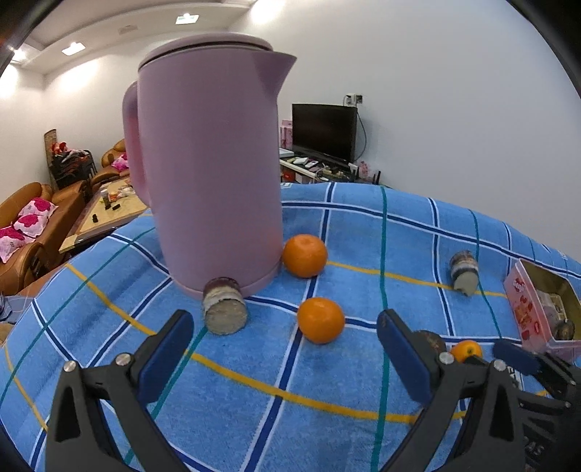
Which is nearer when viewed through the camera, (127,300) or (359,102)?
(127,300)

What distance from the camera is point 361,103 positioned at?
136.2 cm

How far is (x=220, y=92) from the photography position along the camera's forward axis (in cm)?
11.5

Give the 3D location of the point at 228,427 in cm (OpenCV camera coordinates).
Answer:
(-3.6, 11.7, 10.7)

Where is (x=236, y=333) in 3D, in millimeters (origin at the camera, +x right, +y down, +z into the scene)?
(-40, 72, 176)

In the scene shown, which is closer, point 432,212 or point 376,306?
point 376,306

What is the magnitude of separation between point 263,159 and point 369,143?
1.633m

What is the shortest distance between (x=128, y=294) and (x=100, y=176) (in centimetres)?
330.0

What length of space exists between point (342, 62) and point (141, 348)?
6.788 feet

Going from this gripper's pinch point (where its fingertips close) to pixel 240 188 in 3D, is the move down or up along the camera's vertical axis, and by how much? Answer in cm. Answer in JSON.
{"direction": "up", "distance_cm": 8.0}

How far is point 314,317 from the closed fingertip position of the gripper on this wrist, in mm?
41

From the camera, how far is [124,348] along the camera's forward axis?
0.145 metres

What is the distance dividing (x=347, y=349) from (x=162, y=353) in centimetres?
14.0

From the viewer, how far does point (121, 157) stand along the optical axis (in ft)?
7.759

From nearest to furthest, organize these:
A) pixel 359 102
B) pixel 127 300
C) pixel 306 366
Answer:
pixel 306 366
pixel 127 300
pixel 359 102

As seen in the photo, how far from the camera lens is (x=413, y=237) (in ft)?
0.819

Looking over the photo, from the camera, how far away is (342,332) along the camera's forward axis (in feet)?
0.576

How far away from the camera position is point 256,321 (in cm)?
18.7

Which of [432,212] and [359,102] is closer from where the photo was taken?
[432,212]

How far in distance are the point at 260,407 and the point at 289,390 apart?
0.024 m

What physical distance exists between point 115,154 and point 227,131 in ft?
12.413

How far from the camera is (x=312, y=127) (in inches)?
68.03

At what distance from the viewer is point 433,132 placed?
100.1 cm

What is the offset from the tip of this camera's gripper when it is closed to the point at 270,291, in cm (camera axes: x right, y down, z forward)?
(-1.3, 0.8, 8.8)

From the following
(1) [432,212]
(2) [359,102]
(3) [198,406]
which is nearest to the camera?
(3) [198,406]

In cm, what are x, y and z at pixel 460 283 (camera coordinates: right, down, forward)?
(21.0, 4.1, 19.9)

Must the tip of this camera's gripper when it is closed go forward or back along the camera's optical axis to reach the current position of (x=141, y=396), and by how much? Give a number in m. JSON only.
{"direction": "back", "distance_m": 0.078}
